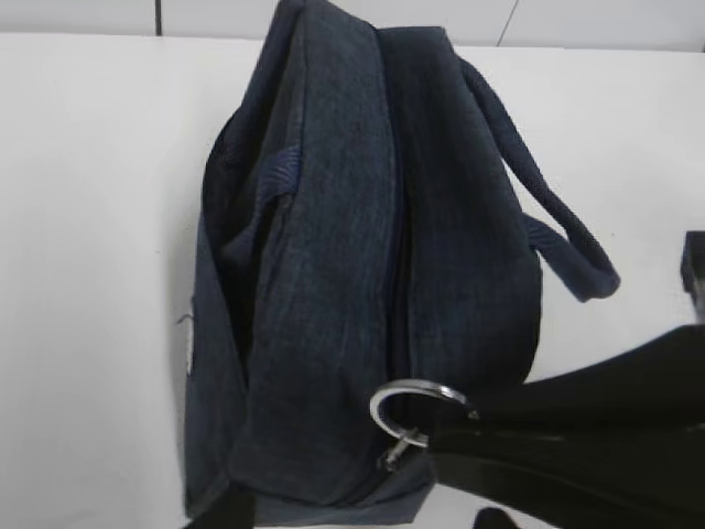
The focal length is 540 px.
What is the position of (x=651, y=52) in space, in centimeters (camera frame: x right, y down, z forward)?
(42.6, -27.9, 77.9)

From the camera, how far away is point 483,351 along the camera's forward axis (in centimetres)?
17.5

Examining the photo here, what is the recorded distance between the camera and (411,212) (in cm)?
20.1

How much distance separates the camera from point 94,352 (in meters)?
0.311

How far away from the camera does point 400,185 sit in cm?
20.4

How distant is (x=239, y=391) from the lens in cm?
18.9

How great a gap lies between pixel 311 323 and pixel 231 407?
0.056 m

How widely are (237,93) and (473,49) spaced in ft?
0.996

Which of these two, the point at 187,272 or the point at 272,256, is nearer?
the point at 272,256

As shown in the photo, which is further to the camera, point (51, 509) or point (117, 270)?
point (117, 270)

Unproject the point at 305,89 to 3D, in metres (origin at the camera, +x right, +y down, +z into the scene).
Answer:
(-0.017, -0.058, 0.199)

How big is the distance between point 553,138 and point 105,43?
0.450 metres

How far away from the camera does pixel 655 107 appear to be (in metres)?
0.661

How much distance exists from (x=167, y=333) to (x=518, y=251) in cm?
23.0

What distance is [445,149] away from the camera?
0.214m

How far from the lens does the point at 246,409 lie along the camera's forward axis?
7.09 inches

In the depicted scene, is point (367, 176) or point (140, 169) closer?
point (367, 176)

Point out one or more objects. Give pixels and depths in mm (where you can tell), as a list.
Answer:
- navy lunch bag (332, 222): 177 mm
- bag handle (573, 258)
